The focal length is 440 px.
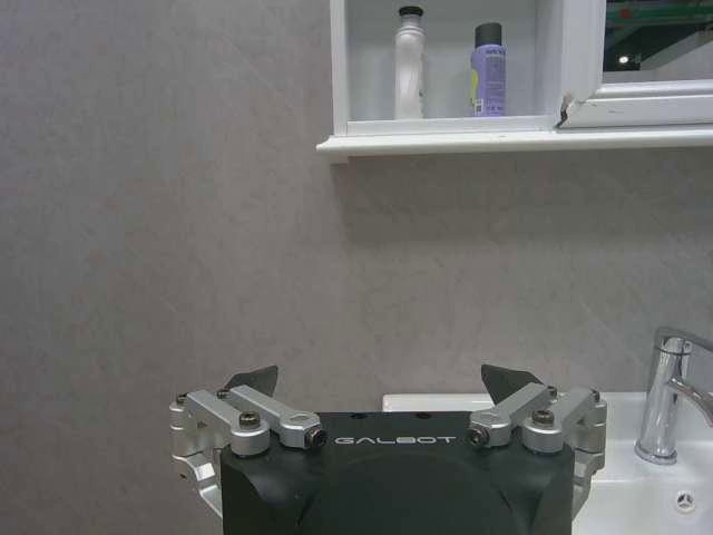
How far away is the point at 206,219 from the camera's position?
0.685 m

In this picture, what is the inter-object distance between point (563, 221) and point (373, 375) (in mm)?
375

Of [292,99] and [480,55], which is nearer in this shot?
[480,55]

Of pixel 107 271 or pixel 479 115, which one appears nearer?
pixel 479 115

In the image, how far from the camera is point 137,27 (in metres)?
0.647

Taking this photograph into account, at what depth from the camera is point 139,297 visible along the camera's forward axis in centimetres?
71.0

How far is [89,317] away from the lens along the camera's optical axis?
72.1 centimetres

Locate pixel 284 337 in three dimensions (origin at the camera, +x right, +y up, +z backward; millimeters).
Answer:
(-119, -103, -707)

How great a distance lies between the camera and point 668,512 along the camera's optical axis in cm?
57.8

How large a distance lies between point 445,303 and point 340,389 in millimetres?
220

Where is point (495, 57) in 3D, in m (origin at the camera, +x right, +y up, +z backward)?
(0.174, 0.275, -0.555)

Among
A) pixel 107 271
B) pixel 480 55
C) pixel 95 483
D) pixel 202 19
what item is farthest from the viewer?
pixel 95 483

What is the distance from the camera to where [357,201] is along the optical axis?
2.187 feet

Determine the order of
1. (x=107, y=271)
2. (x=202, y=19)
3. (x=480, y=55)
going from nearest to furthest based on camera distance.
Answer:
(x=480, y=55)
(x=202, y=19)
(x=107, y=271)

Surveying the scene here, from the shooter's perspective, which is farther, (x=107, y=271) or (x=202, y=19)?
(x=107, y=271)

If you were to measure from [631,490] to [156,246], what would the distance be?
30.41 inches

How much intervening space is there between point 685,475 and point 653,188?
402 mm

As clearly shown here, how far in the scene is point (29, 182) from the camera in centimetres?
69.1

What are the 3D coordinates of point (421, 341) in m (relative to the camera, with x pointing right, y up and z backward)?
(0.100, -0.108, -0.695)

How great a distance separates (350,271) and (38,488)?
68.8cm

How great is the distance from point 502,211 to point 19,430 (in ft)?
2.939

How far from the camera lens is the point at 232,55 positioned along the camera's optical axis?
64.6 centimetres

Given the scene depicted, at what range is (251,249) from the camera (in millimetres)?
688
